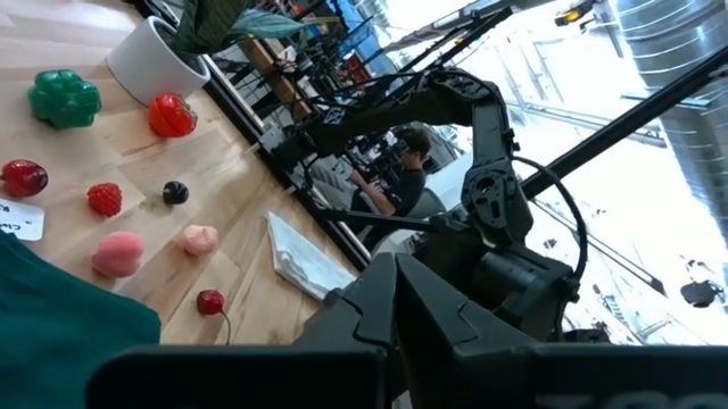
**Question:** If the red cherry at [24, 175] swapped spots with whatever lies at the centre of the frame, would the red cherry at [24, 175] head right or left?
(A) left (B) right
**Answer:** B

**Question:** If a background remover erased everything farther away than the nearer of the white tag at [21, 216] and the small red tomato at [173, 118], would the white tag at [21, 216] be erased?
(A) yes (B) no
**Answer:** B

**Question:** To blur out the small red tomato at [173, 118] for privacy, which half of the image can stay sharp, left or right?
(A) right (B) left
**Answer:** A

**Question:** To extend this photo's scene beyond the gripper, continuing away from the red cherry at [24, 175], should I add canvas on the right or left edge?
(A) left (B) right
**Answer:** B

**Question:** Rebuilding this photo as paper cutout layers, should the small red tomato at [173, 118] be placed in front of the white tag at [21, 216]?
(A) no (B) yes
**Answer:** A

